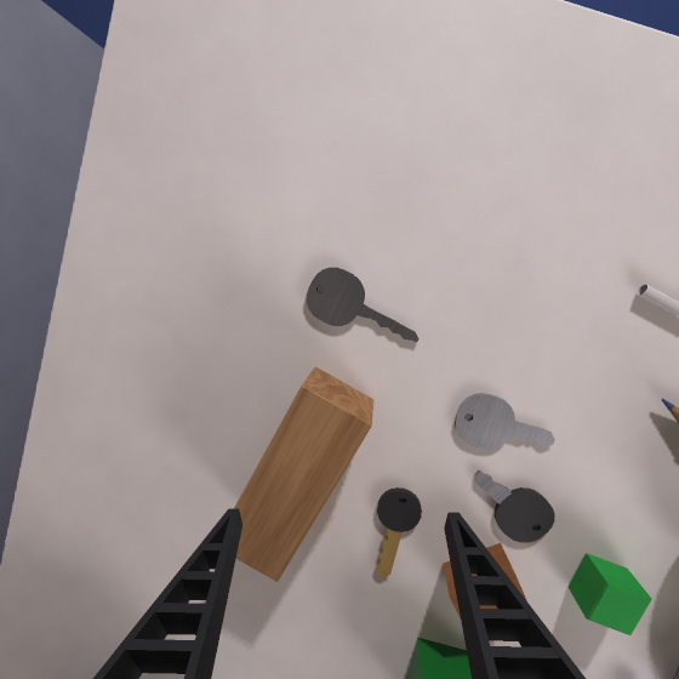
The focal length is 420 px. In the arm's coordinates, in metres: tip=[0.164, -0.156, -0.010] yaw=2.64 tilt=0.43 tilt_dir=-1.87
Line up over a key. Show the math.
Key: at (395, 524)
Going straight down, the gripper lands at: (354, 452)
Gap right in the picture ~ 0.019 m
Gap up in the picture ~ -0.052 m
Picture right, in the arm's axes = (cos(yaw), sin(yaw)) = (cos(2.64), sin(2.64)) = (-0.877, 0.481)
Picture up, in the arm's axes = (-sin(yaw), cos(yaw)) = (-0.481, -0.877)
Move = gap right * picture right + gap up * picture up = 0.019 * (-0.877, 0.481) + (-0.052) * (-0.481, -0.877) = (0.008, 0.055) m
Target = tip + move = (0.164, -0.156) + (0.008, 0.055) = (0.172, -0.101) m
Length of the move = sqrt(0.008**2 + 0.055**2) = 0.056 m
Lined up to begin with (within 0.02 m)? 0.056 >= 0.02, so no
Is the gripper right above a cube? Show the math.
Cube: at (609, 594)
Going straight down, the gripper lands at: (354, 452)
Gap right in the picture ~ 0.116 m
Gap up in the picture ~ -0.068 m
Picture right, in the arm's axes = (cos(yaw), sin(yaw)) = (cos(2.64), sin(2.64)) = (-0.877, 0.481)
Picture up, in the arm's axes = (-sin(yaw), cos(yaw)) = (-0.481, -0.877)
Move = gap right * picture right + gap up * picture up = 0.116 * (-0.877, 0.481) + (-0.068) * (-0.481, -0.877) = (-0.069, 0.115) m
Target = tip + move = (0.164, -0.156) + (-0.069, 0.115) = (0.095, -0.041) m
Length of the move = sqrt((-0.069)**2 + 0.115**2) = 0.134 m
Lined up (within 0.02 m)? 0.134 >= 0.02, so no
